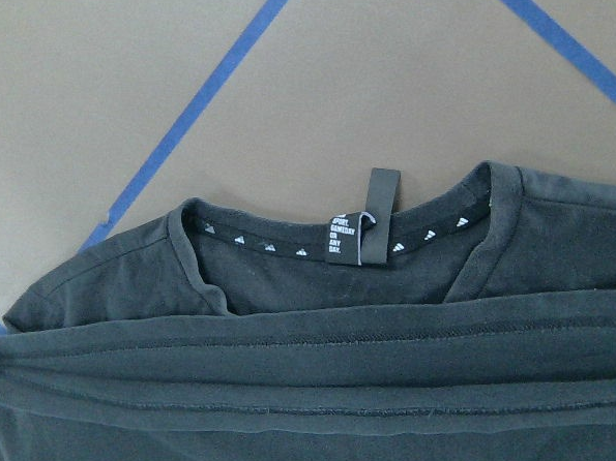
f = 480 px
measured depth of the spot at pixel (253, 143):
0.294 m
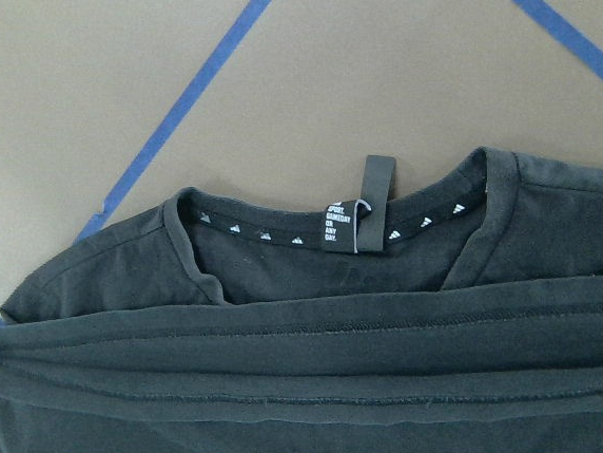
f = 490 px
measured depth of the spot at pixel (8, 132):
0.335 m
